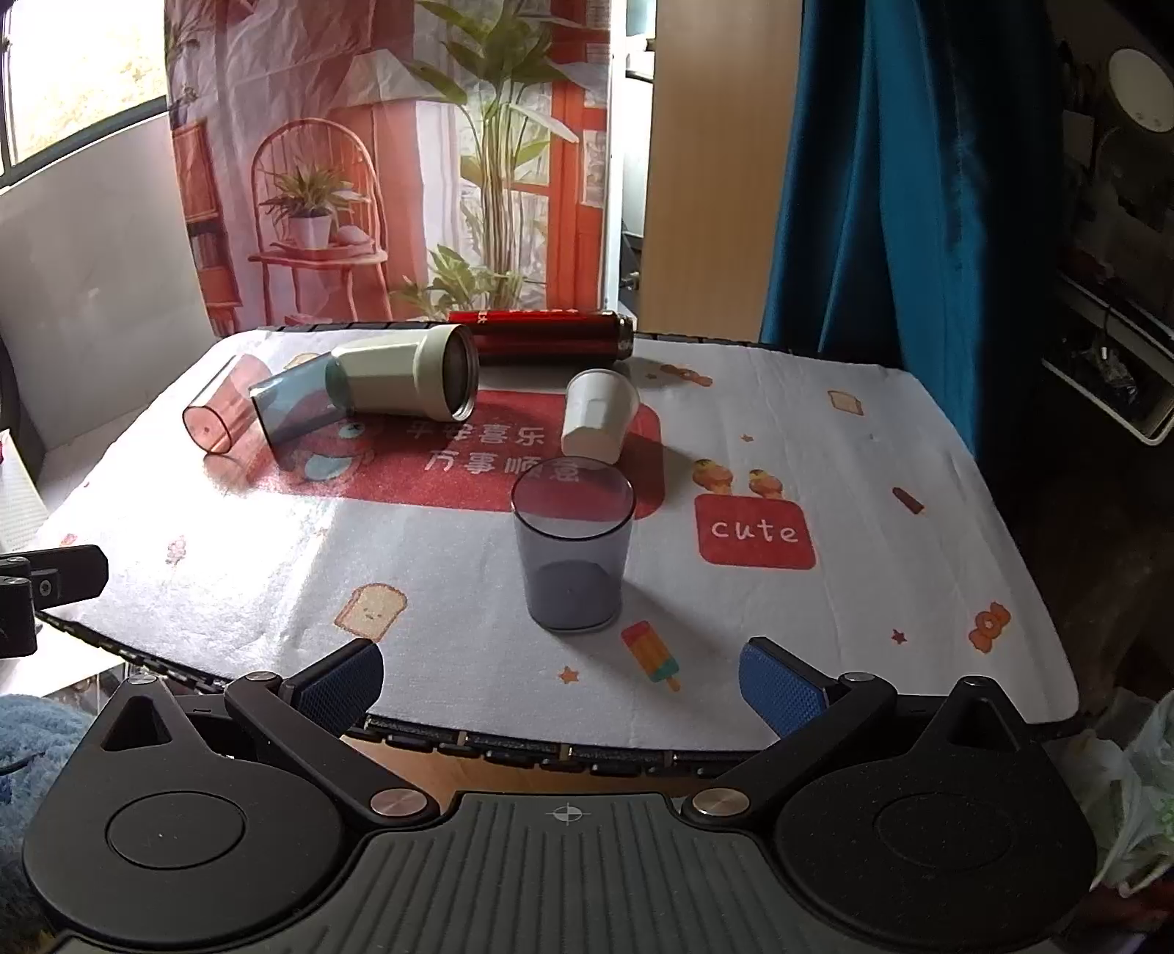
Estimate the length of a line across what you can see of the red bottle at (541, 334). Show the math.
Real span ≈ 5.6 cm
Endpoints: (541, 310), (542, 362)
Span in pixels = √((542 − 541)² + (362 − 310)²) = 52 px
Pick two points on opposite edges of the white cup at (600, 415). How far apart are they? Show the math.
Real span ≈ 5.6 cm
Endpoints: (565, 408), (632, 422)
Span in pixels = √((632 − 565)² + (422 − 408)²) = 68 px
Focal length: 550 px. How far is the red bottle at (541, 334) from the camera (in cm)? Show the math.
Distance = focal length × real span / span in pixels = 550 × 5.6 / 52 = 59.2 cm
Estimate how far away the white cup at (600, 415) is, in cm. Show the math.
Distance = focal length × real span / span in pixels = 550 × 5.6 / 68 = 45.3 cm
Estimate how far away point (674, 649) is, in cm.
33.0
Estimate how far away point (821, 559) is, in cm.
38.4
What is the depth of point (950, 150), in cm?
33.0
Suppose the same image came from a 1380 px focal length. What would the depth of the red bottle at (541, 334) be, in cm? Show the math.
Distance = focal length × real span / span in pixels = 1380 × 5.6 / 52 = 148.6 cm
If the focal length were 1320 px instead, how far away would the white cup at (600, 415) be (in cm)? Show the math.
Distance = focal length × real span / span in pixels = 1320 × 5.6 / 68 = 108.7 cm
